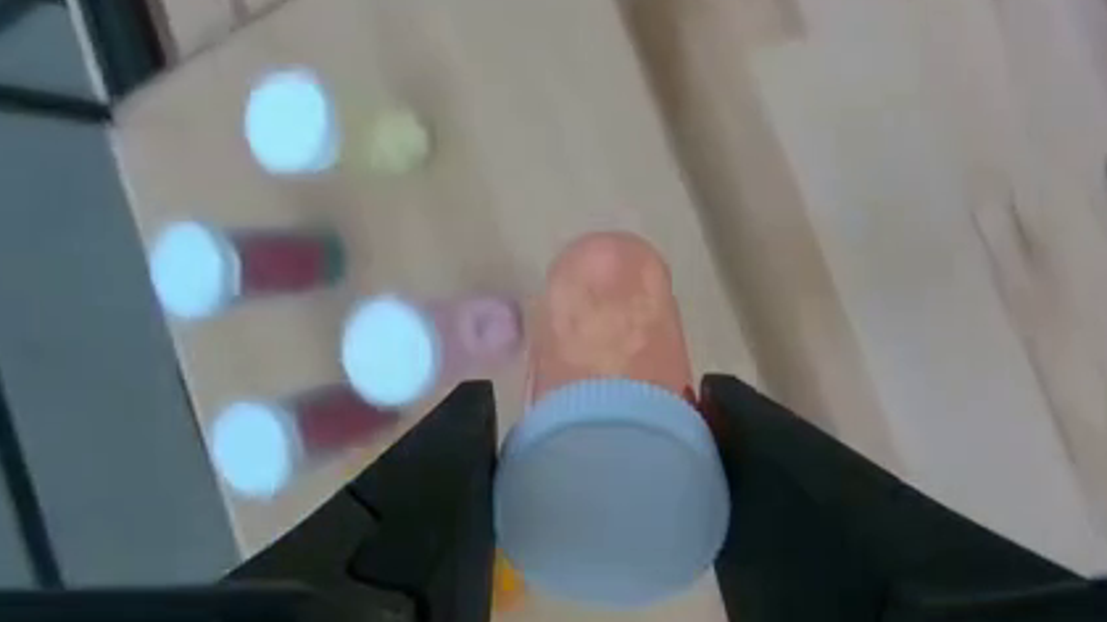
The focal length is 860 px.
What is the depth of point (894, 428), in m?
0.267
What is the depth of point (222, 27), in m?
0.362
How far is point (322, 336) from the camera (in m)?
0.296
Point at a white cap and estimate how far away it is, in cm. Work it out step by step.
Location: (612, 512)
Opposite edges: (612, 380), (612, 607)
Size in the image = 607 − 380 = 227 px
True size ≈ 2.6 cm
Distance from the camera = focal length × true size / size in the image = 860 × 2.6 / 227 = 9.9 cm
